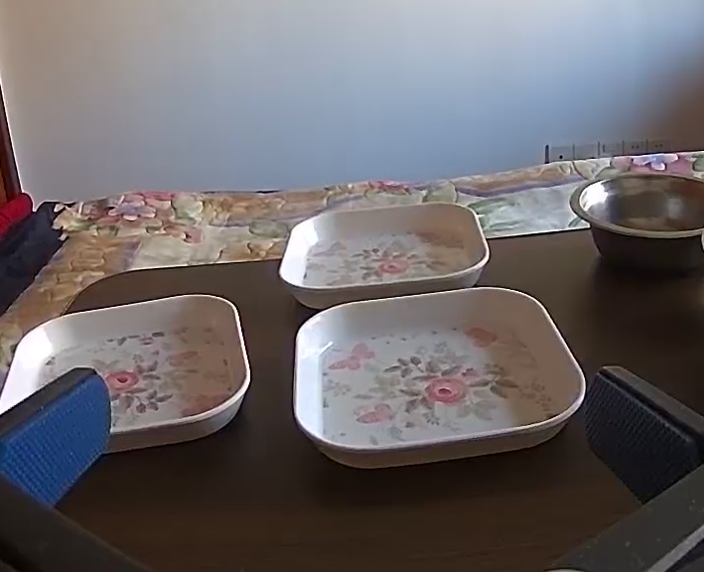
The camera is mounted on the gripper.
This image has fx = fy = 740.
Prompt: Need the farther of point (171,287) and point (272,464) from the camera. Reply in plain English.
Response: Point (171,287) is the farther one.

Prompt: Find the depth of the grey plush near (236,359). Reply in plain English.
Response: This photo doesn't show any grey plush.

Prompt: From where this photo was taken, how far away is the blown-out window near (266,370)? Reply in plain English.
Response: There isn't a blown-out window in this view.

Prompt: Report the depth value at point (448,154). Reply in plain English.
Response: I'd estimate 2245 mm.

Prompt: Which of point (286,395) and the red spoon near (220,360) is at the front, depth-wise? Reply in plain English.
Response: I don't see the red spoon anywhere in the frame.

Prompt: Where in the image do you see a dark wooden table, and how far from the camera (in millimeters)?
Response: (445,508), 318 mm

